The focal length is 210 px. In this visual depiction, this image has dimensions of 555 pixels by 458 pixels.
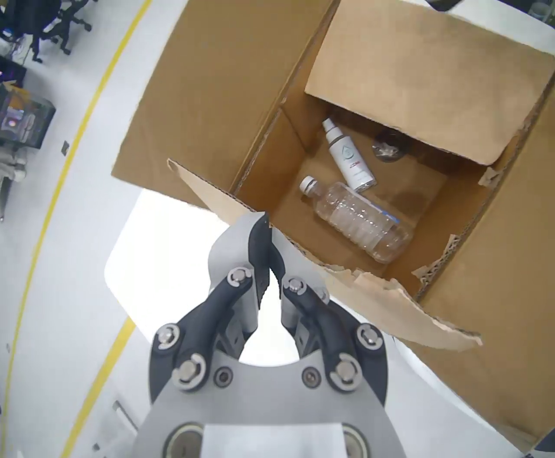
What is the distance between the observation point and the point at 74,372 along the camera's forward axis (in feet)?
5.39

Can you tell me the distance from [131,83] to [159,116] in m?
1.89

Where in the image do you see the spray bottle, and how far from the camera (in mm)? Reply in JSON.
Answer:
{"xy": [349, 156], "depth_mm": 323}

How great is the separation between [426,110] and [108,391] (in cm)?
234.1

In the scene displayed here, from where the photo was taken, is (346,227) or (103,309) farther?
(103,309)

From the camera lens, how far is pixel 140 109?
176mm

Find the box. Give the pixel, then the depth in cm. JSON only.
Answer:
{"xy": [207, 86], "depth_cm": 19.6}

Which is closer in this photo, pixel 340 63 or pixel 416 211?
pixel 340 63

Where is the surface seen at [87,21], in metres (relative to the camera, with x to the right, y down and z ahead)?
(-1.813, -2.080, 1.765)

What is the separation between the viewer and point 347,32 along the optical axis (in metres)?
0.22

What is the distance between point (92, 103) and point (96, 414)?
259.6 centimetres

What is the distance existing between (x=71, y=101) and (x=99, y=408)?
2.68m

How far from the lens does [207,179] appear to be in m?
0.24

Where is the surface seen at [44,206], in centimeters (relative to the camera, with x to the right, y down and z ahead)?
(-219.4, -24.0, 186.0)

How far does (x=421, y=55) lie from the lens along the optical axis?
0.20 metres

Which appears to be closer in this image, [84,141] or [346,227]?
[346,227]

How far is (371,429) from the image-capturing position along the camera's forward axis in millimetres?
48

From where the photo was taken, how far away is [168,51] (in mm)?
167

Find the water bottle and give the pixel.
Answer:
(361, 218)

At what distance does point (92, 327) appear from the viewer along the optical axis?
5.127 feet
